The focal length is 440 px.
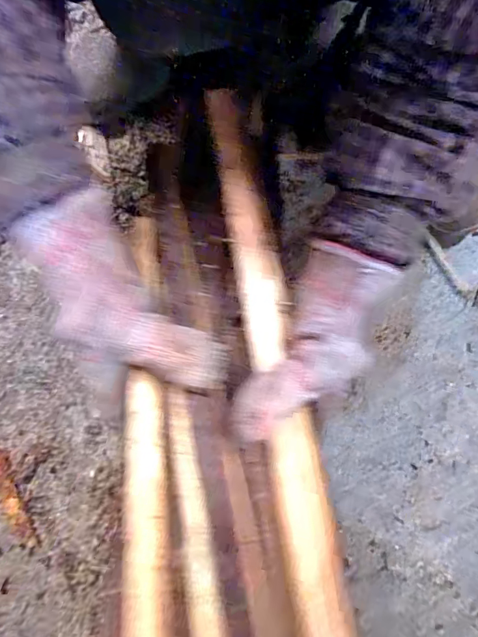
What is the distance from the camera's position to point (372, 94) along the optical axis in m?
0.244

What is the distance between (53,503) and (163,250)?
11.19 inches

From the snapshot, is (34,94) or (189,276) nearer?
(34,94)

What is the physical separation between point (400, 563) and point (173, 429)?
0.972 ft

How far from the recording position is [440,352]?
42.1 cm

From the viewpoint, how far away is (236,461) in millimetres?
244

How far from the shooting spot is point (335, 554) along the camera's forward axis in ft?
0.836

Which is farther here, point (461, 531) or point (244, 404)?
point (461, 531)

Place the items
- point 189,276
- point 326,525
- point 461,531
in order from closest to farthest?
point 326,525
point 189,276
point 461,531

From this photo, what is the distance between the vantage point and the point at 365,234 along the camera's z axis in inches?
10.21

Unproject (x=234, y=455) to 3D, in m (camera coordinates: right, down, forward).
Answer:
(-0.001, 0.070, 0.244)

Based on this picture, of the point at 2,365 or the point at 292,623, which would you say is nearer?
the point at 292,623

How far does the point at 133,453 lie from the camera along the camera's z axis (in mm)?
248

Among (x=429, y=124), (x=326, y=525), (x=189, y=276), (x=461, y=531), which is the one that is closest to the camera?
(x=429, y=124)

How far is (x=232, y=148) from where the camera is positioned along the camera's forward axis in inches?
11.50

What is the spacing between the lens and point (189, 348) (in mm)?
241

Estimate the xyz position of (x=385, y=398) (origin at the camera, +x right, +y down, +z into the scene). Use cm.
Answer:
(14.2, 7.4, 42.0)

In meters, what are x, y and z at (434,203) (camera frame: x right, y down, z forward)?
(0.119, -0.070, 0.251)

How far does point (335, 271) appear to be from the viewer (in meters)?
0.270

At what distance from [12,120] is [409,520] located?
1.442ft

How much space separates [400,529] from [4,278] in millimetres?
445

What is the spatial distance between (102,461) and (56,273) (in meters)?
0.243

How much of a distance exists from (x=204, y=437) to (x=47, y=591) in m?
0.307
